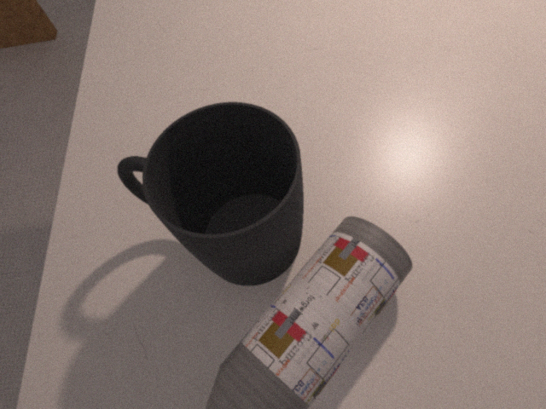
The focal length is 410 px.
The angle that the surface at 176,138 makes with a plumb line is 0 deg.
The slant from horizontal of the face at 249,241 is 89 deg.
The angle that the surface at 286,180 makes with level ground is 86 deg.
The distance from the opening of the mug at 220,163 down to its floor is 10 cm.
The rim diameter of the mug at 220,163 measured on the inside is 9 cm.
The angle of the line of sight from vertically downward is 29 deg.
